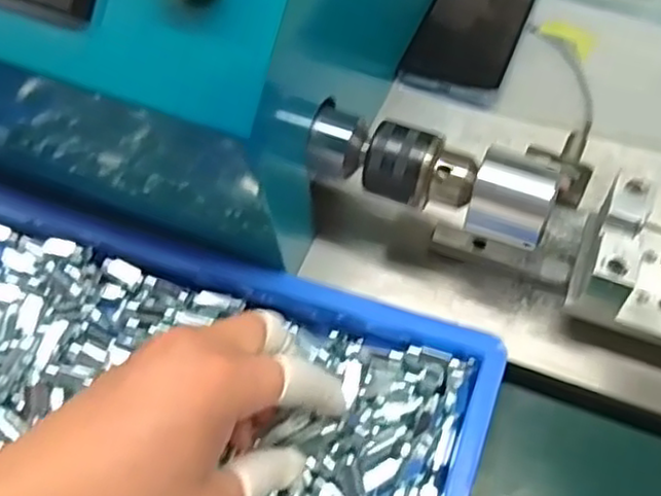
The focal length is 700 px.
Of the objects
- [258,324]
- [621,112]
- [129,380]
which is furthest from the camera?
[621,112]

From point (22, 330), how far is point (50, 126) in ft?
0.471

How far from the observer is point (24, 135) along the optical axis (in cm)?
48.3

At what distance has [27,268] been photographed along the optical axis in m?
0.450

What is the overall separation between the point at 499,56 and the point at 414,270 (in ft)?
0.541

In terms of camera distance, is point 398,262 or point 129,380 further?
point 398,262

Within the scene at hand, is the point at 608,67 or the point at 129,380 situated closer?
the point at 129,380

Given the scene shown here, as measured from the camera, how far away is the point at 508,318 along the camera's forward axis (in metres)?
0.389

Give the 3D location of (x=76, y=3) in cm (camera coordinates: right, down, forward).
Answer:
(-10.6, -10.4, 30.4)

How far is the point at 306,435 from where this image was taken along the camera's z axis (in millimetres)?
360

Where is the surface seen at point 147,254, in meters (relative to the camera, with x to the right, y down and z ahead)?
(-0.106, 0.003, 0.429)

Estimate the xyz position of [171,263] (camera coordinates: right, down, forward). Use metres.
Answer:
(-0.091, 0.008, 0.422)

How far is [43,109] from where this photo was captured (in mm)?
499

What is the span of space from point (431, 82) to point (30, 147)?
0.267 metres

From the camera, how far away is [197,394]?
290 millimetres

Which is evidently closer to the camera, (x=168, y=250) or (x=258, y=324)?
(x=258, y=324)

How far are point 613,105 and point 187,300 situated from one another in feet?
1.014

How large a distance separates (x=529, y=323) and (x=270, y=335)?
5.79 inches

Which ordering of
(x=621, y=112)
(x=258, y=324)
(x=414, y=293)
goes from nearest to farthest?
1. (x=258, y=324)
2. (x=414, y=293)
3. (x=621, y=112)

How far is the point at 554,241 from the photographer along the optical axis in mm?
410

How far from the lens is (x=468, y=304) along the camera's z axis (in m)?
0.395

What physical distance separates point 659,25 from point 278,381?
1.336 ft

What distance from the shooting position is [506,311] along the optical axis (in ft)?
1.283
